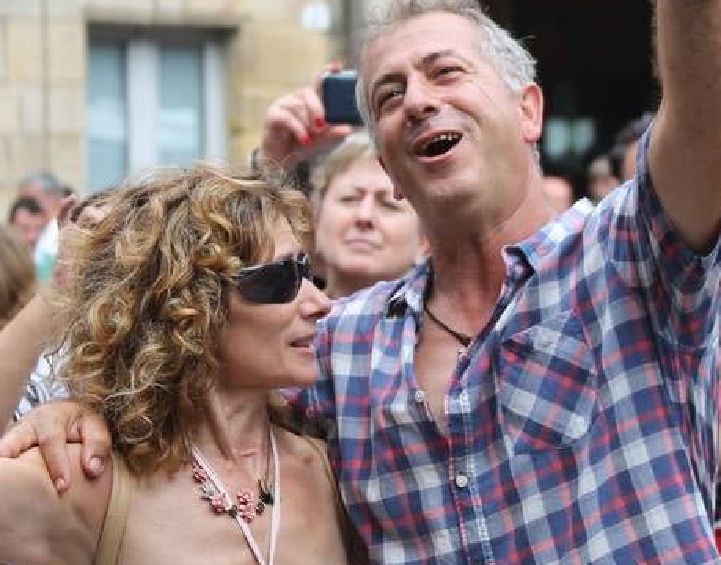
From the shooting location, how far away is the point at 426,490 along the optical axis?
3.54 meters

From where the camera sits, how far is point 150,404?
3646 mm

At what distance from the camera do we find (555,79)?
22.5 meters

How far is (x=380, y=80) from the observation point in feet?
12.0

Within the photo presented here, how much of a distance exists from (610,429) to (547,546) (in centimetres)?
18

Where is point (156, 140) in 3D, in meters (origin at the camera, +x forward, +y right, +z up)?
(17.84, -1.39, 0.97)

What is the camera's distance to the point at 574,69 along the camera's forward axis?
22.4 m

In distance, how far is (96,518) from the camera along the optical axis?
11.8ft

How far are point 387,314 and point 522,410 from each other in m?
0.35

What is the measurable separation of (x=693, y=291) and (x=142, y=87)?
14574 mm

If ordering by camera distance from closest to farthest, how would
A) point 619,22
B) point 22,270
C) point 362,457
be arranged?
point 362,457 → point 22,270 → point 619,22

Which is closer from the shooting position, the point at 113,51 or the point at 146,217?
the point at 146,217

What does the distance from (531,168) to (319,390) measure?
1.49ft

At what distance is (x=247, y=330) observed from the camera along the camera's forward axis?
3.70 meters

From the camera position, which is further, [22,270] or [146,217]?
[22,270]

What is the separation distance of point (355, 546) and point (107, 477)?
1.27ft

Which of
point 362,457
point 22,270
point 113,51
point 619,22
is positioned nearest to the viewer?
point 362,457

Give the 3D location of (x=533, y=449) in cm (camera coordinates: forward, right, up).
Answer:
(347, 23, -22)

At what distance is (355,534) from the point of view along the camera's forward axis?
3.76 metres

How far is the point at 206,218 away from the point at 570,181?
1809 cm

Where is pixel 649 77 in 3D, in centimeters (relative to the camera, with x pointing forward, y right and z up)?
(2173, 240, 170)

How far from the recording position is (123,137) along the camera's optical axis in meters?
17.8
